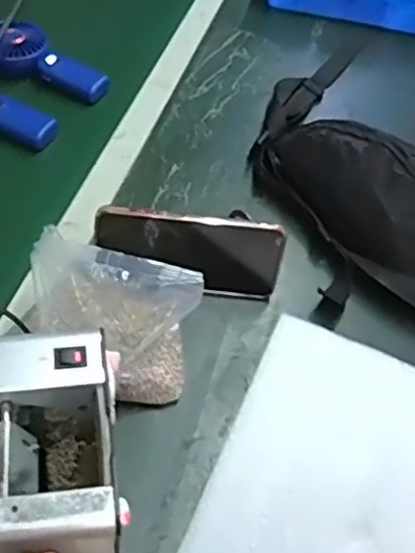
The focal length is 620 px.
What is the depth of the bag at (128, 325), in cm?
51.7
